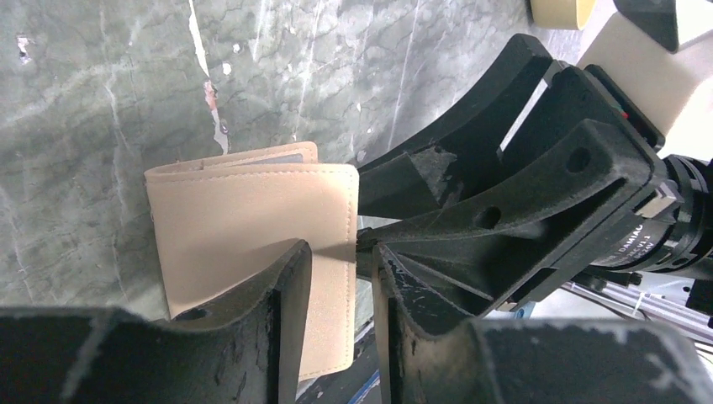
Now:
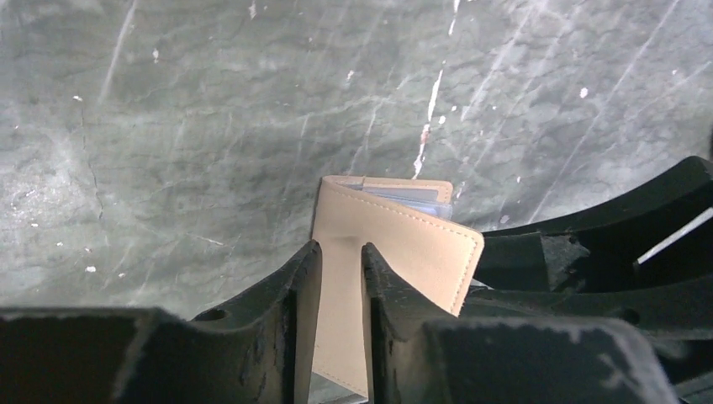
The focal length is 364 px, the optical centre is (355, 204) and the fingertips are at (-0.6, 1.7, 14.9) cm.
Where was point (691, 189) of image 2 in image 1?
[520, 69]
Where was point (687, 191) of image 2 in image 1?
[517, 72]
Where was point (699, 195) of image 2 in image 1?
[529, 72]
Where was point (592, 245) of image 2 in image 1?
[456, 148]
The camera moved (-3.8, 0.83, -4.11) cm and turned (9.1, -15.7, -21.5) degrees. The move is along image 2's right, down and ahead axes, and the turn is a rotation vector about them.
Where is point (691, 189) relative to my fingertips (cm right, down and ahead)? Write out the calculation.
Same point in image 1: (520, 69)
Lens distortion: small
Without the rotation = (520, 69) rotated by (-9.1, 15.7, 21.5) degrees = (687, 211)
Parallax in y = 211 − 189 = 22 px
Pixels from centre = 211 − 204 = 7 px
Depth = (focal length × move down − pixels from centre × move ahead) / parallax = (364 × 0.83 − 7 × (-4.11)) / 22 = (302.12 − (-28.77)) / 22 = 330.89 / 22 = 15.0 cm
Right of the camera ≈ 14.0 cm
Down from the camera ≈ -0.6 cm
Offset = (right, down, depth) − fingertips = (14.0, -0.6, 15.0) − (-0.6, 1.7, 14.9) = (14.6, -2.3, 0.1) cm
Is that point where the fingertips would close? no
